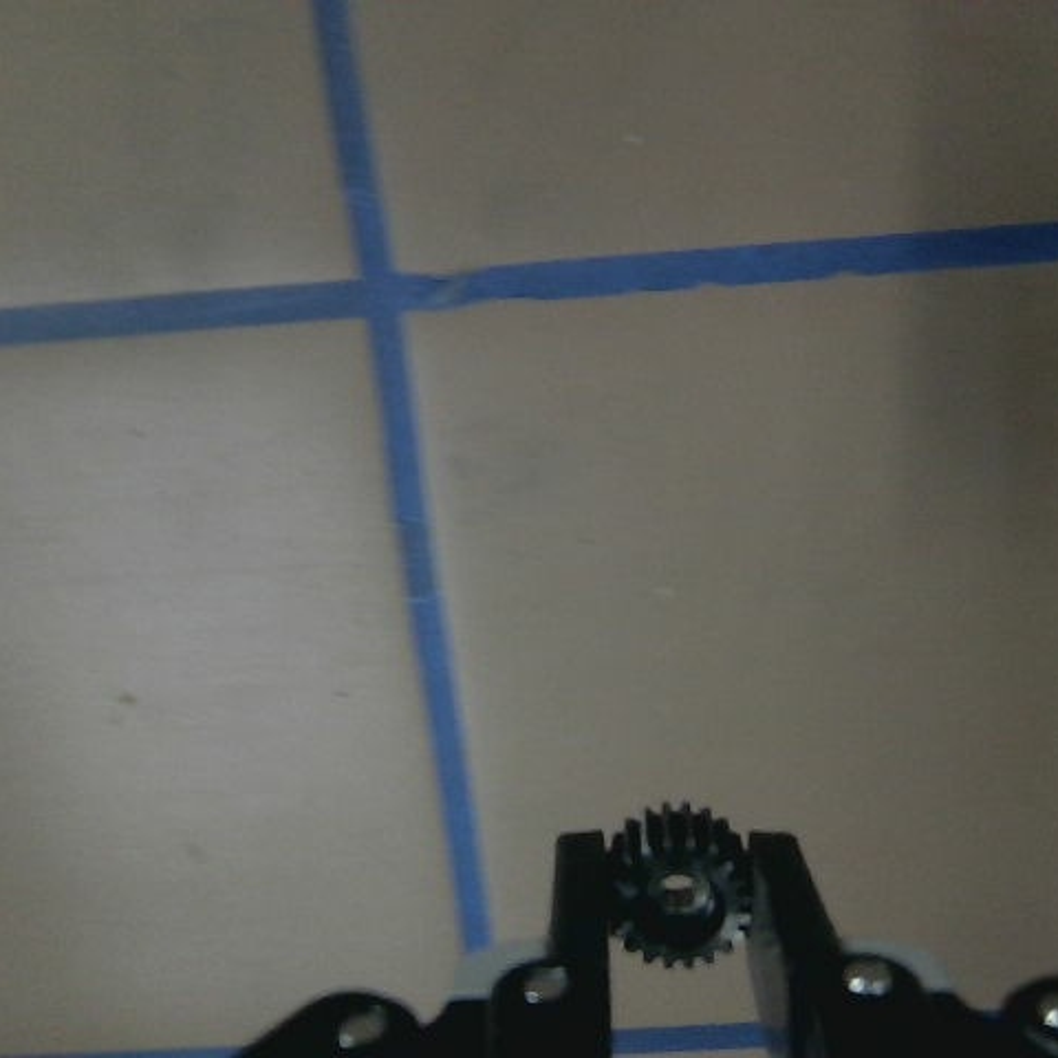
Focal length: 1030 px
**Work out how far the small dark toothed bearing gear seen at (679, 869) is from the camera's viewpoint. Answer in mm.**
142 mm

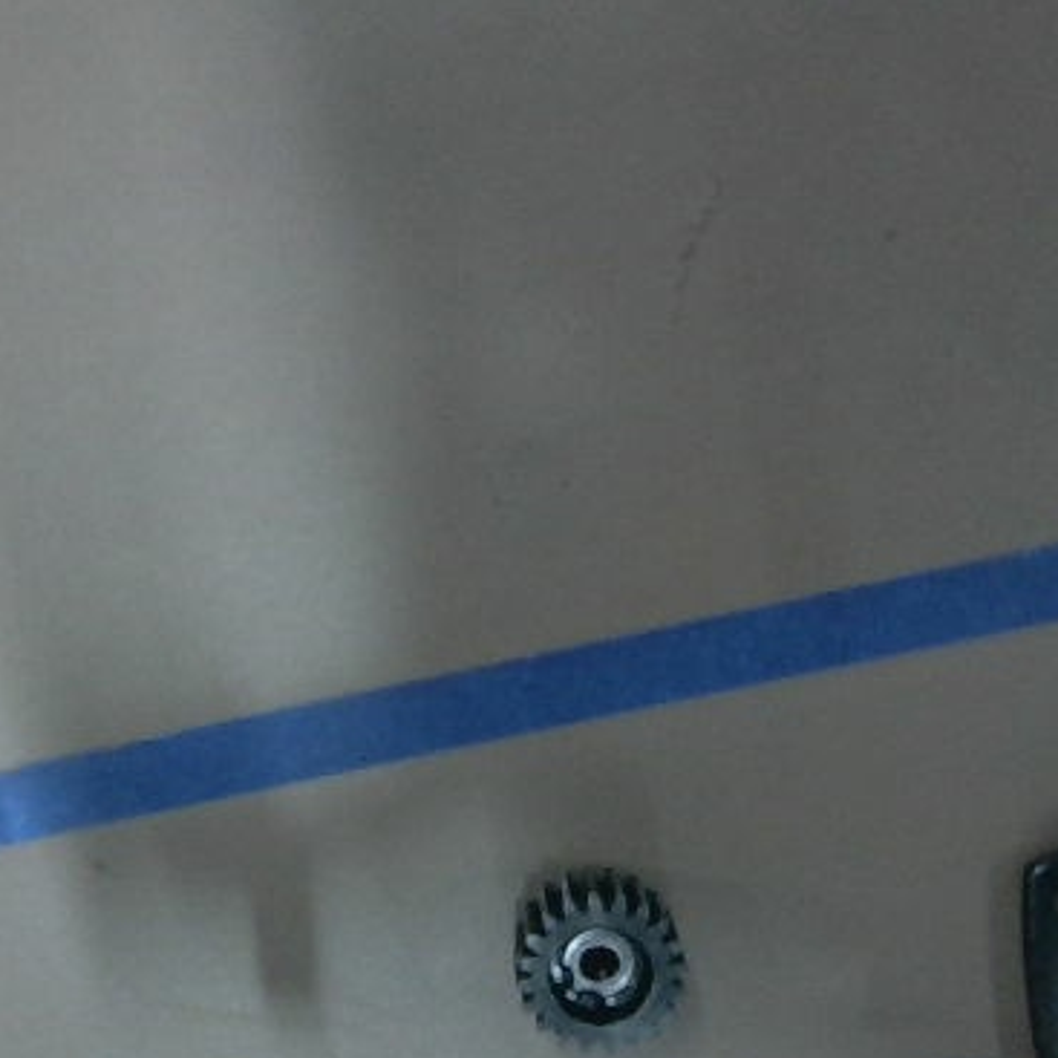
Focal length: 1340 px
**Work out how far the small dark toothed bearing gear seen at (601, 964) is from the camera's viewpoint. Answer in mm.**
174 mm

